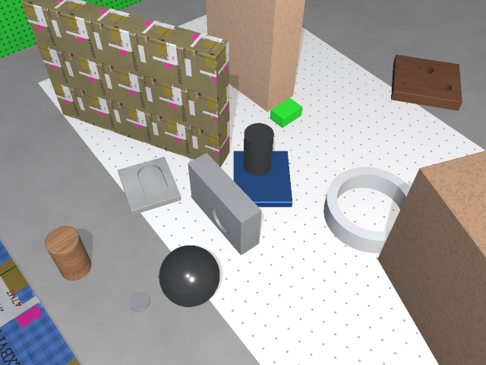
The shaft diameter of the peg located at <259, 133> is 0.03 m.
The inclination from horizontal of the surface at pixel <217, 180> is 0 deg.
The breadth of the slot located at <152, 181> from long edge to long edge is 0.03 m.
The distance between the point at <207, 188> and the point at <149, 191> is 0.09 m.
